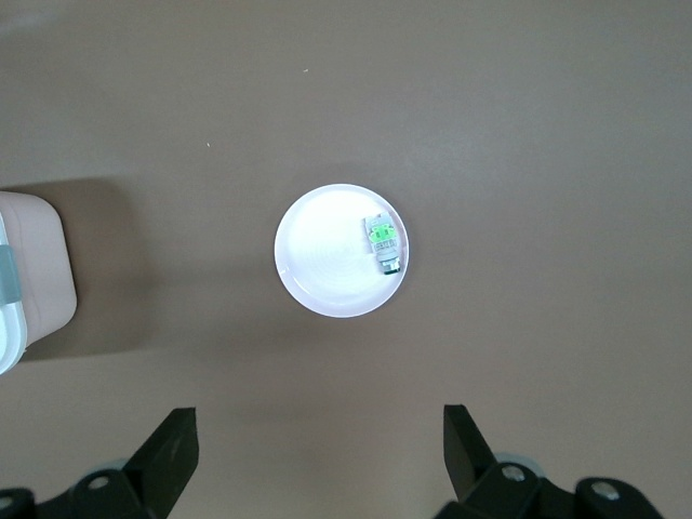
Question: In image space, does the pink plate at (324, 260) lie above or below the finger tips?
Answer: above

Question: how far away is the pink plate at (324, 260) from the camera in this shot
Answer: approx. 58.6 centimeters

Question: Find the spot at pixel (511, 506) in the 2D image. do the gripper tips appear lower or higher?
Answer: higher

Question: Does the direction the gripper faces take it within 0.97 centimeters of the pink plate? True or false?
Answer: false

